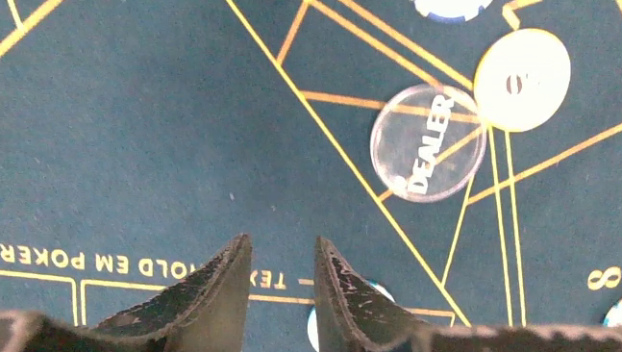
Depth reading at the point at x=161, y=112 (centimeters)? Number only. 17.3
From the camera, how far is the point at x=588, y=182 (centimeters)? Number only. 19.8
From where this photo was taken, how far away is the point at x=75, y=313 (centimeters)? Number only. 19.4
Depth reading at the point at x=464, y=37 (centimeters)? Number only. 17.5
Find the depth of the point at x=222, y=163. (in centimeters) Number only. 18.1
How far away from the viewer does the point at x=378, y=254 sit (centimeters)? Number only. 19.9
